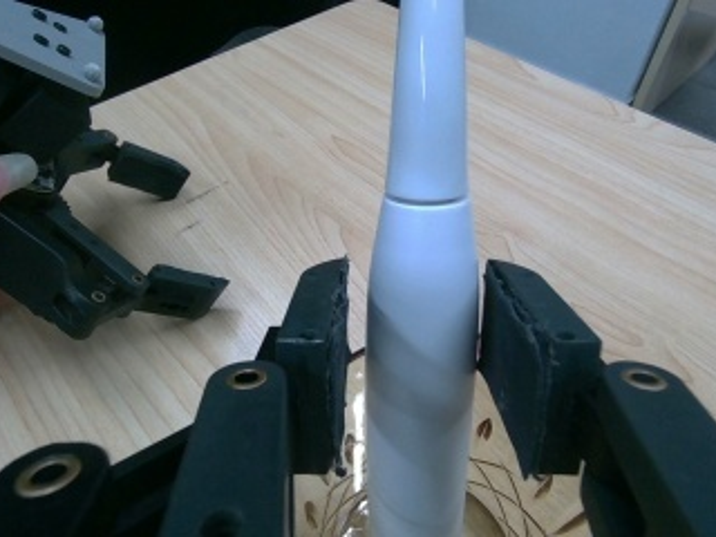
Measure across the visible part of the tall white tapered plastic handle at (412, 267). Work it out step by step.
Real size ~ 1.9 cm
Opposite edges: (373, 267), (476, 269)
Apparent size = sqrt((476 - 373)**2 + (269 - 267)**2) = 103 px
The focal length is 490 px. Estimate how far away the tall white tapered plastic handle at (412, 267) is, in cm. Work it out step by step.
Depth = focal length * real size / apparent size = 490 * 1.9 / 103 = 9.0 cm
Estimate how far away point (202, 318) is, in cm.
24.4
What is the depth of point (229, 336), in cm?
23.7
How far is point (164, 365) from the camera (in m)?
0.228
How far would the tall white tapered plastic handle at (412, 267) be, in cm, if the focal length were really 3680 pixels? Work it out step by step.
Depth = focal length * real size / apparent size = 3680 * 1.9 / 103 = 67.9 cm
